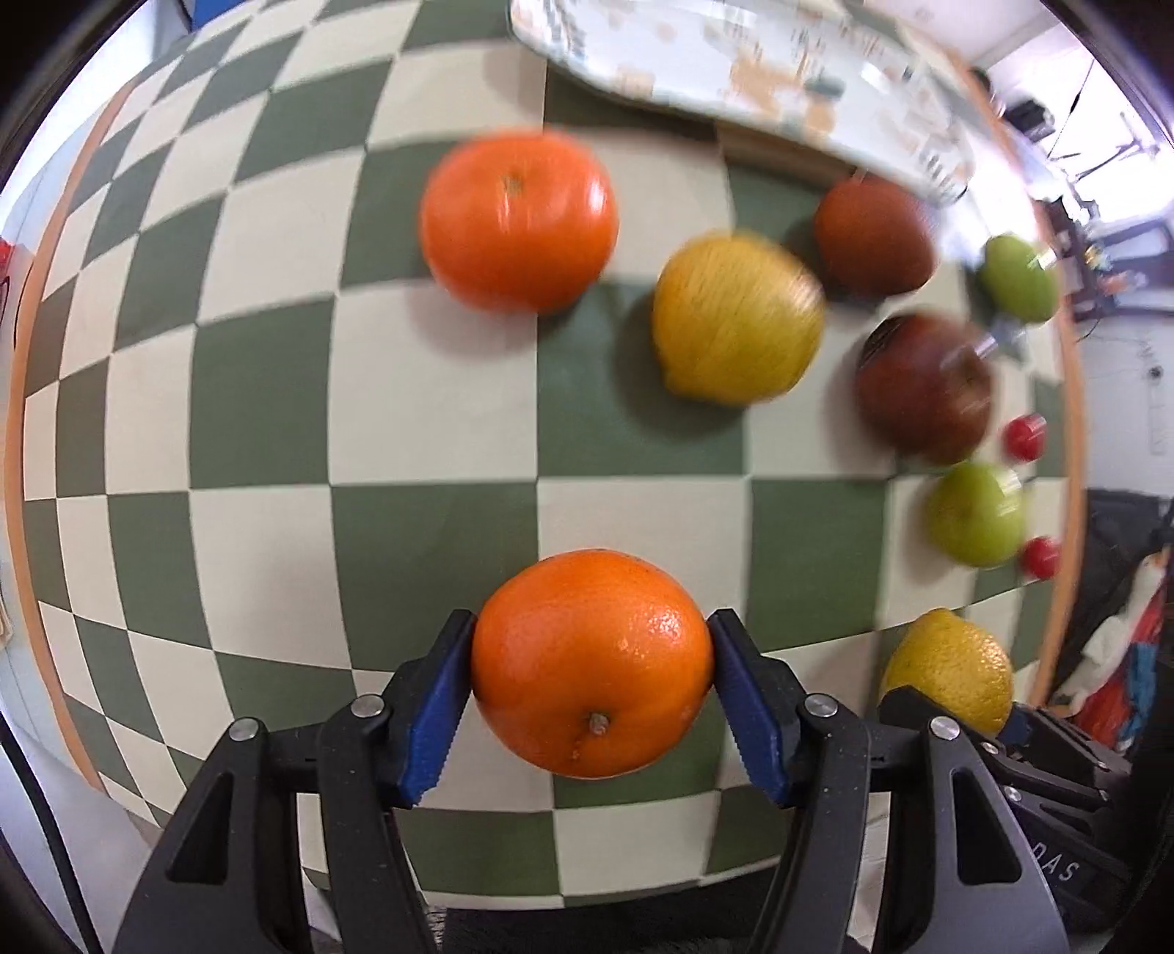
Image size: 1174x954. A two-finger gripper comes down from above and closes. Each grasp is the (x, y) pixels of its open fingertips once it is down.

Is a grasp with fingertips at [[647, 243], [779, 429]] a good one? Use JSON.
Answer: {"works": true}

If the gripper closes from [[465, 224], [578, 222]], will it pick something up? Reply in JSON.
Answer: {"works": false, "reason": "too_narrow"}

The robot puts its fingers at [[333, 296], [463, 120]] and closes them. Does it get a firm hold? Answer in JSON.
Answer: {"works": false, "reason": "misses"}

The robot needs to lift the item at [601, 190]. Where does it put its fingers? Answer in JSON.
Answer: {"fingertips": [[399, 256], [642, 237]]}

